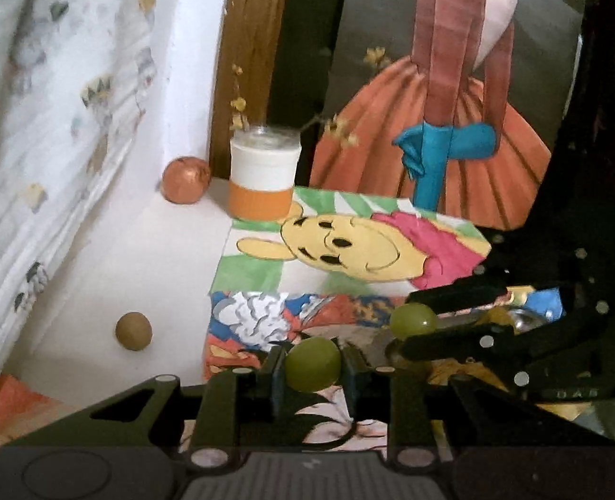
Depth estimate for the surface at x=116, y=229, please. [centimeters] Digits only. 33.4
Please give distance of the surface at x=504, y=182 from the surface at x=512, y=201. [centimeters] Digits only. 6.3
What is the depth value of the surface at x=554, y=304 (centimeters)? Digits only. 32.3
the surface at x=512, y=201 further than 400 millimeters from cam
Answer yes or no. Yes.
